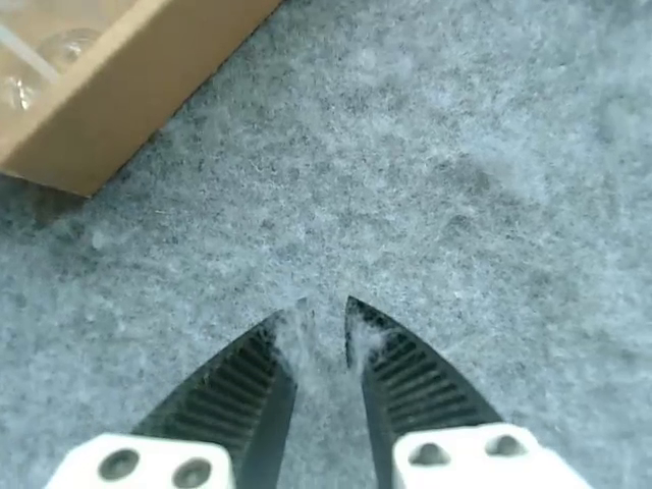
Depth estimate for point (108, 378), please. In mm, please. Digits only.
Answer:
138
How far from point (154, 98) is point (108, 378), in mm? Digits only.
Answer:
84
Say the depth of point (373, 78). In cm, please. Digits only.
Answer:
14.4
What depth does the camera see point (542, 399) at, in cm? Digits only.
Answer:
13.4
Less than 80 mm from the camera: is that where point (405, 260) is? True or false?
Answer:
False
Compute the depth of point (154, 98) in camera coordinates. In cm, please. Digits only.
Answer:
13.1
